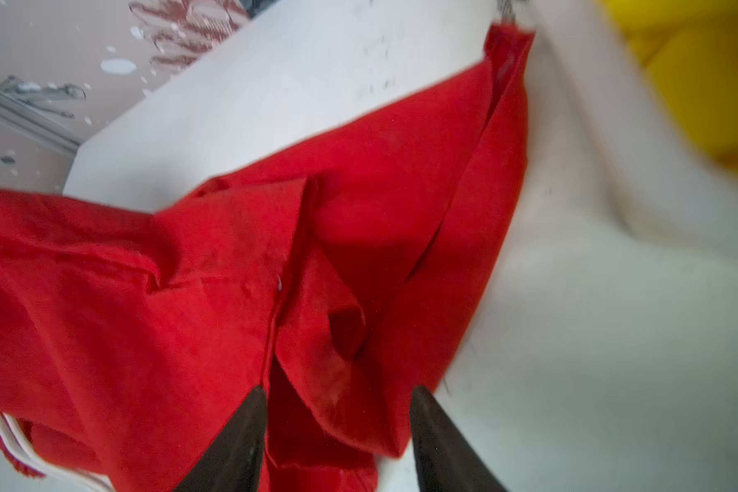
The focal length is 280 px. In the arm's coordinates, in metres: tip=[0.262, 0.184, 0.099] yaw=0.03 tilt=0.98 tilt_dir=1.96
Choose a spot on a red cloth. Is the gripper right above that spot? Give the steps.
Red cloth: pixel (306, 279)
Where the gripper would land: (402, 387)
Gap right in the picture ≈ -0.041 m
Gap up in the picture ≈ 0.055 m
Picture right, in the arm's axes = (cos(yaw), sin(yaw)) = (cos(0.03), sin(0.03)) = (1.000, 0.030)
Picture up, in the arm's axes = (-sin(yaw), cos(yaw)) = (-0.030, 1.000)
Move = gap right * picture right + gap up * picture up = -0.041 * (1.000, 0.030) + 0.055 * (-0.030, 1.000) = (-0.043, 0.054) m
New position = tip + move = (0.262, 0.184) + (-0.043, 0.054) = (0.219, 0.238) m
Length of the move = sqrt((-0.043)^2 + 0.054^2) = 0.069 m
Lined up (within 0.02 m)? 0.069 >= 0.02, so no
